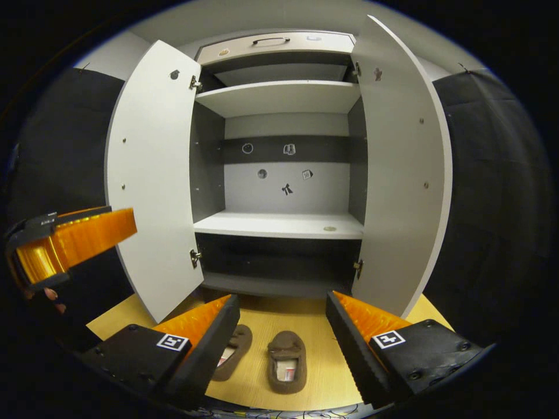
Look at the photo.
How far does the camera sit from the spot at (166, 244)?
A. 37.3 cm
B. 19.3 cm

A

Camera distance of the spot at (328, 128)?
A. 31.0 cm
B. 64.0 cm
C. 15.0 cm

B

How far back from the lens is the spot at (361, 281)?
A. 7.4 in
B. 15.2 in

B

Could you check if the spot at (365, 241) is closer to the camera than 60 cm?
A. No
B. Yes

B

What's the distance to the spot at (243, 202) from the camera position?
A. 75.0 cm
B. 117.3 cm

A

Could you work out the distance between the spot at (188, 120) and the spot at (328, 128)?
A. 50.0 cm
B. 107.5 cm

A

